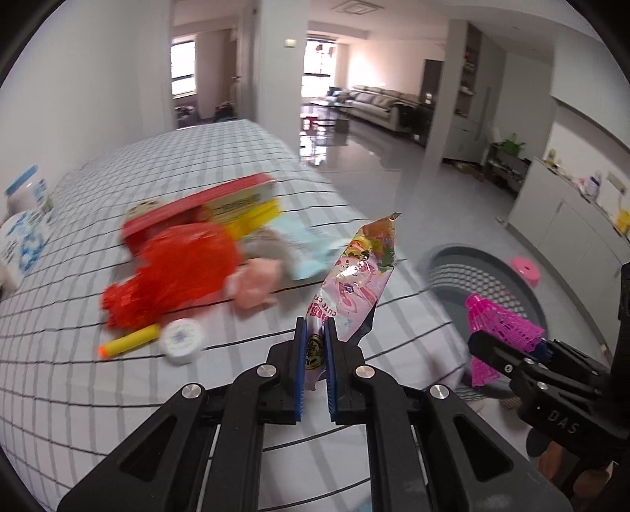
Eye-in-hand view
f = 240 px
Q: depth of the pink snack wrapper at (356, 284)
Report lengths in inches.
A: It's about 5.7 in away.
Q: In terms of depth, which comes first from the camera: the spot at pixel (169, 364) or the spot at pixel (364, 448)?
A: Looks like the spot at pixel (364, 448).
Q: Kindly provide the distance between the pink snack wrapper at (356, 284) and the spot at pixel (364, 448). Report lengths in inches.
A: Straight line: 4.9 in.
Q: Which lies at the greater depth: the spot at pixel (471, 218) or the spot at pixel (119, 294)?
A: It would be the spot at pixel (471, 218).
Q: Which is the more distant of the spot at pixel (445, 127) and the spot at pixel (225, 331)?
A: The spot at pixel (445, 127), it's more distant.
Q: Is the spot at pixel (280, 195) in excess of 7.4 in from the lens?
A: yes
